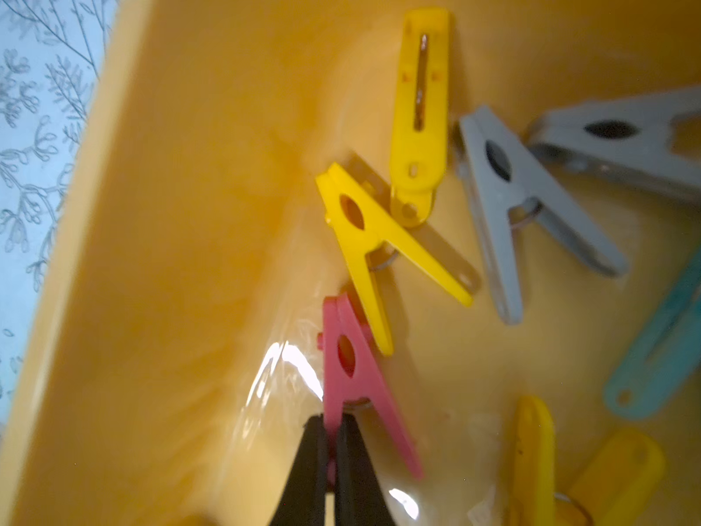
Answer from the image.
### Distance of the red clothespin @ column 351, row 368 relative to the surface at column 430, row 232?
I'd say 4.7 cm.

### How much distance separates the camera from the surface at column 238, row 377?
It's 10.3 cm away.

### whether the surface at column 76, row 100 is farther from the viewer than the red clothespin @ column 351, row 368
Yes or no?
Yes.

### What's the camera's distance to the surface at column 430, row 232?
Approximately 9.6 cm.

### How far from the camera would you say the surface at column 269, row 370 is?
Close to 10.5 cm.

